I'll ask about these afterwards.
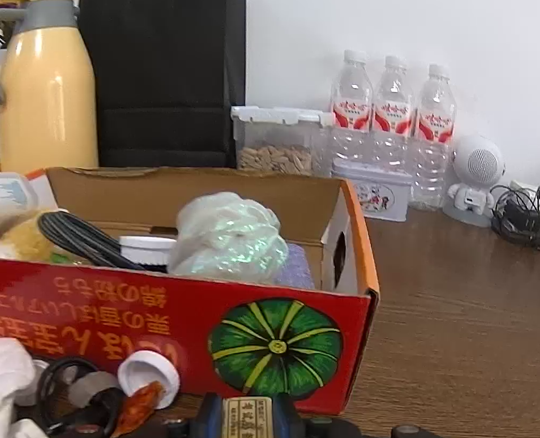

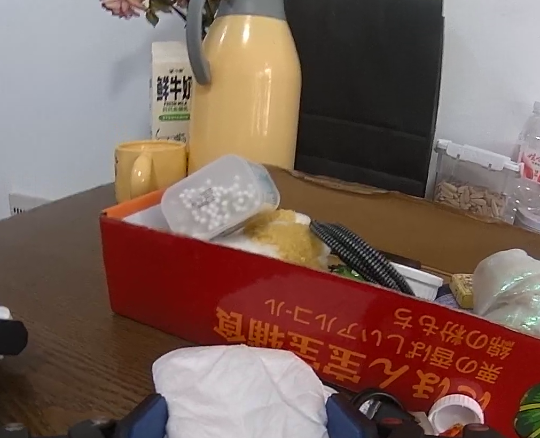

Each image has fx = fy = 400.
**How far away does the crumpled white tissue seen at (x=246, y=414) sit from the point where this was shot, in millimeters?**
That's 126 millimeters.

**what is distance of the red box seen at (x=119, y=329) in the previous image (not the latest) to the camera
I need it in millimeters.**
Looks like 174 millimeters.

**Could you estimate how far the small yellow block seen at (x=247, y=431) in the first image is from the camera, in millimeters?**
Depth: 105 millimeters.

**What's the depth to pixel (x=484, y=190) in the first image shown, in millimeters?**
The depth is 552 millimeters.

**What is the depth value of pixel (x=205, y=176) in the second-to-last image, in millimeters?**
That's 382 millimeters.

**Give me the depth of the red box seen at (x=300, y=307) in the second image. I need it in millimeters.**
That's 188 millimeters.

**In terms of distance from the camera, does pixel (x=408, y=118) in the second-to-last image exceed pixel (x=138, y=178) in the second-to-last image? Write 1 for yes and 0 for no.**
1

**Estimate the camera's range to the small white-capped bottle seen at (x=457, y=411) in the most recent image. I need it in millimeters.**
I'd say 159 millimeters.

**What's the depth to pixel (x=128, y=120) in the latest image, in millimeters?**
I'd say 853 millimeters.

